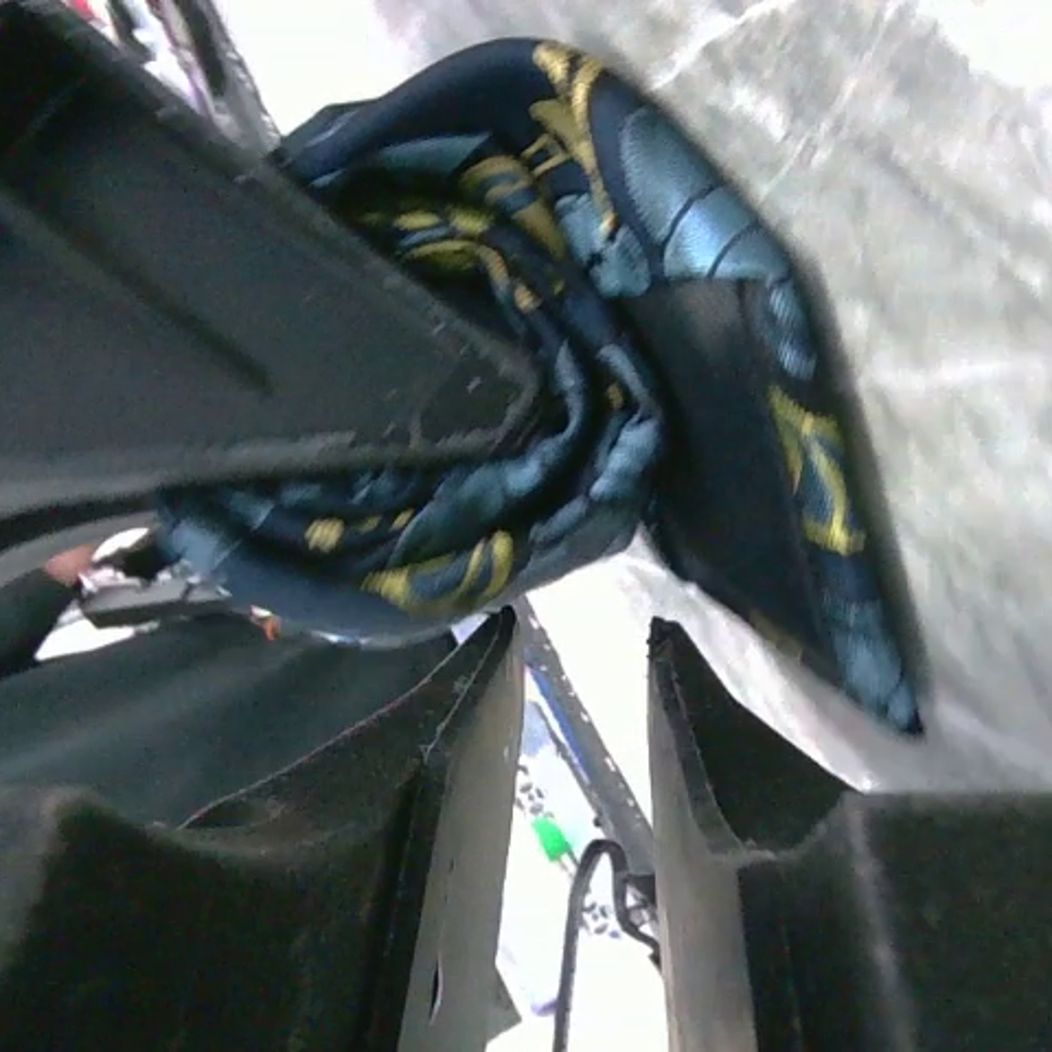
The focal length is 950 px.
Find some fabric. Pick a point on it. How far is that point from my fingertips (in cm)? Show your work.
Where the fingertips would meet: pixel (580, 641), depth ~ 14.9 cm
Fabric: pixel (513, 174), depth ~ 12.4 cm
Forward = object depth - fingertip depth = 12.4 - 14.9 = -2.5 cm
Right of the fingertips ~ -0.8 cm
Down from the fingertips ~ -6.4 cm
Total distance = sqrt(forward**2 + right**2 + down**2) = sqrt((-2.5)**2 + (-0.8)**2 + (-6.4)**2) = 6.9 cm
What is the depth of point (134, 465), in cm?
11.9
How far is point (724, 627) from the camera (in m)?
0.165
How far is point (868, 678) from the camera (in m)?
0.111
